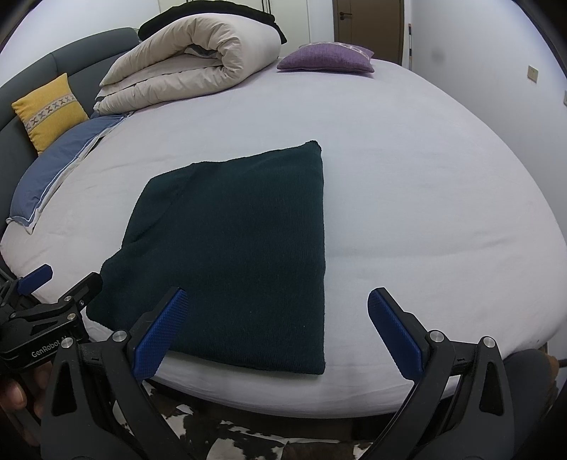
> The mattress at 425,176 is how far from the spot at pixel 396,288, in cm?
approx 20 centimetres
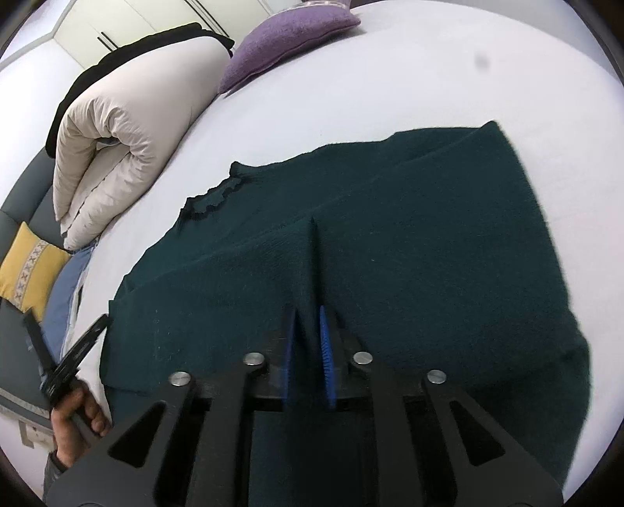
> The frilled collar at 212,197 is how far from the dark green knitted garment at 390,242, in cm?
approx 22 centimetres
